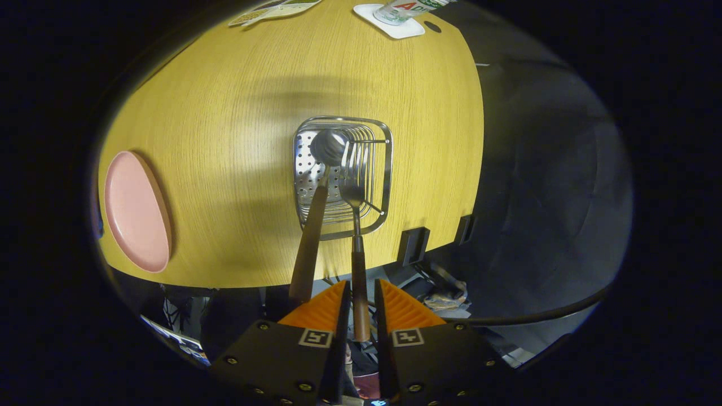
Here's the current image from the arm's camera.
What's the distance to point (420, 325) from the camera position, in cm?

7.6 centimetres

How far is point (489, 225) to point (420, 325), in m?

0.798 metres

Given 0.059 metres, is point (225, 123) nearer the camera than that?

no

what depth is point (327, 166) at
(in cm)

22.0 centimetres

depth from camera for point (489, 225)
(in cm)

68.2 centimetres

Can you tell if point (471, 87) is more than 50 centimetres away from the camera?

no

